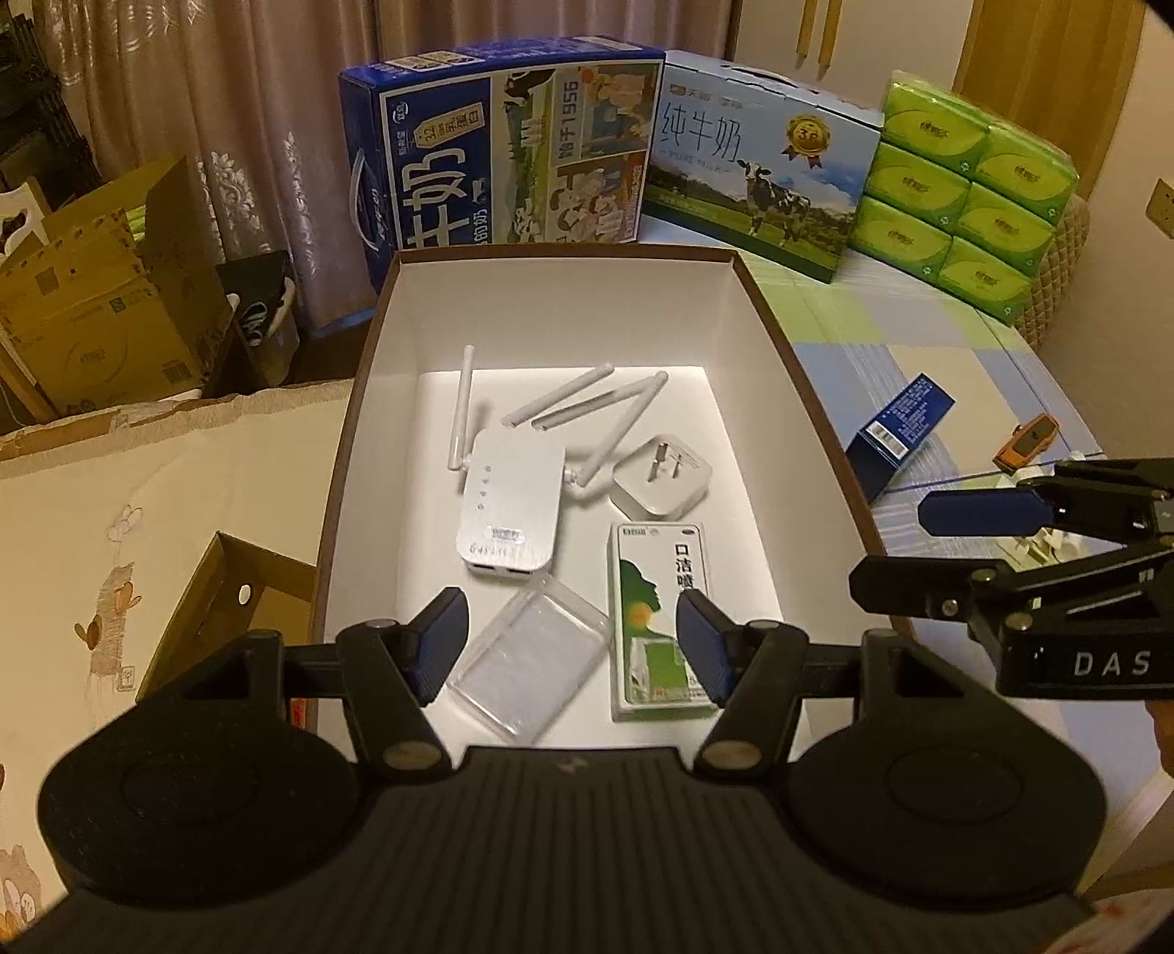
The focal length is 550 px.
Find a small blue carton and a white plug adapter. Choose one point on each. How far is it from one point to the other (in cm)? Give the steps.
Small blue carton: pixel (902, 434), depth ≈ 33.9 cm
White plug adapter: pixel (660, 481), depth ≈ 34.8 cm
Difference in the image plane ≈ 18.0 cm
Depth difference = 34.8 − 33.9 = 0.9 cm
Straight-line distance = √(difference in the image plane² + depth difference²) = √(18.0² + 0.9²) = 18.0 cm
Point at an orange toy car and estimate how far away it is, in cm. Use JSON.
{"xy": [1028, 439], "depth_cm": 41.1}
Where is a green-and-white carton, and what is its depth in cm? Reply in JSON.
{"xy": [657, 616], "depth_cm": 28.7}
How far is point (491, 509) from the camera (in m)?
0.313
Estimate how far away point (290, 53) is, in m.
0.920
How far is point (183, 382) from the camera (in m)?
0.834
